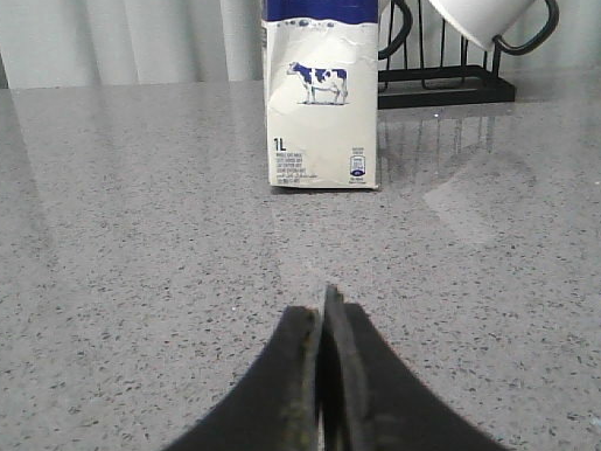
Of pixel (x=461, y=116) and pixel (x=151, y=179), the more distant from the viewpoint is pixel (x=461, y=116).
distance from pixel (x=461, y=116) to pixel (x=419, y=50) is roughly 20.9 centimeters
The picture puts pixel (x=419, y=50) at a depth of 72.1 centimeters.
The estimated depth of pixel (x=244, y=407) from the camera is 7.9 centimeters.
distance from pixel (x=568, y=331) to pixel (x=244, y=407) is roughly 20.6 centimeters
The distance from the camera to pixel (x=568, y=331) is 24.4 centimeters.
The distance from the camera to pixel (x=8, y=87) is 77.5 centimeters.
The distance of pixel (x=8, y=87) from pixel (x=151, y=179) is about 45.9 centimeters.
